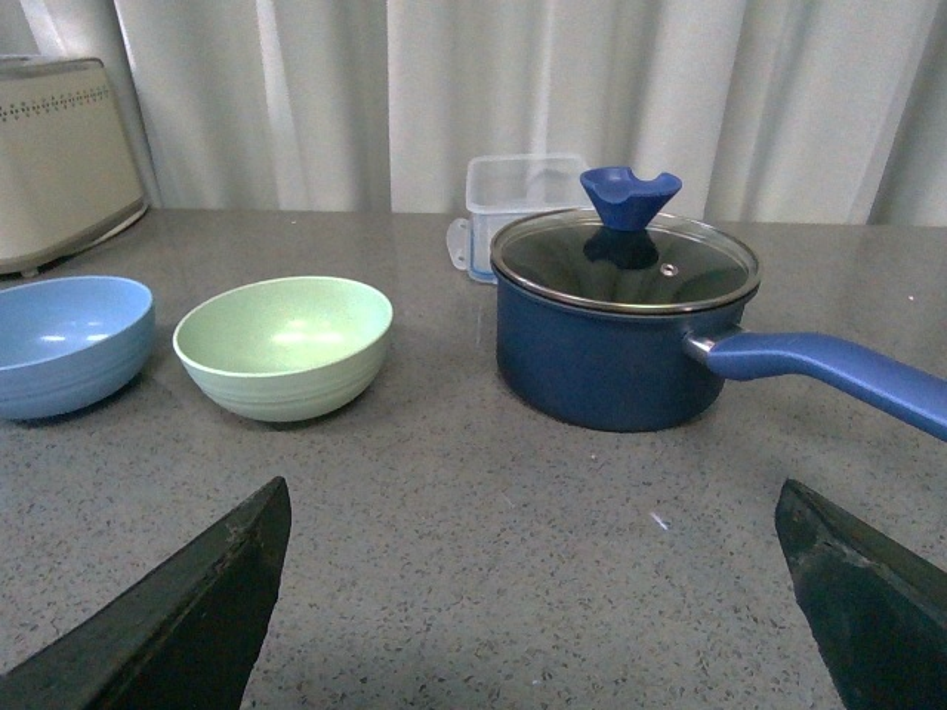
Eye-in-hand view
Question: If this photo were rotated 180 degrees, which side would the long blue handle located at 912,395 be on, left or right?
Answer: left

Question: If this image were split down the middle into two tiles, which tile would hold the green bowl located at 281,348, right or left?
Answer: left

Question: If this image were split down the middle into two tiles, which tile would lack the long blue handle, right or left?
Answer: left

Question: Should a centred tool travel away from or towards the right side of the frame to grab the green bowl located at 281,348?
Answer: away from

